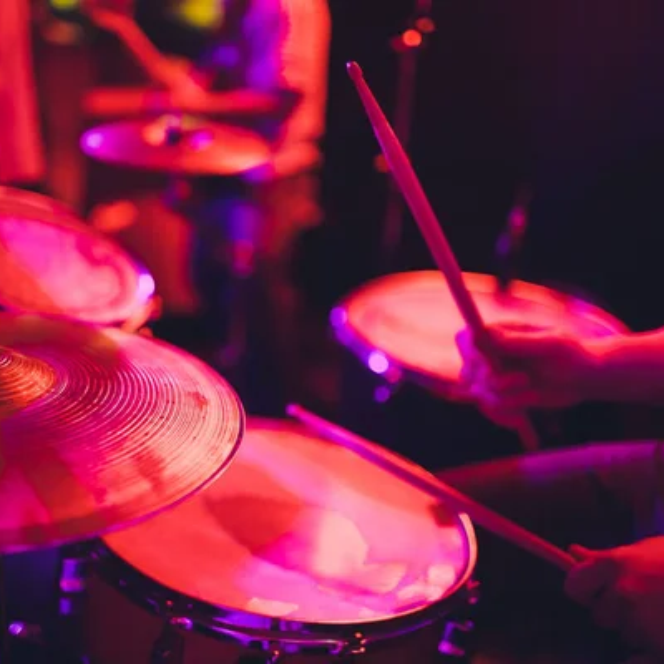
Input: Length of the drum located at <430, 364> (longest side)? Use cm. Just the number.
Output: 33.6
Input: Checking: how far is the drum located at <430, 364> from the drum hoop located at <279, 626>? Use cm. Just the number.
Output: 52.9
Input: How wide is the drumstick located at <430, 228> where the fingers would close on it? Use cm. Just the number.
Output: 1.6
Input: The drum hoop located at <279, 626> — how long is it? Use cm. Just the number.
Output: 29.7
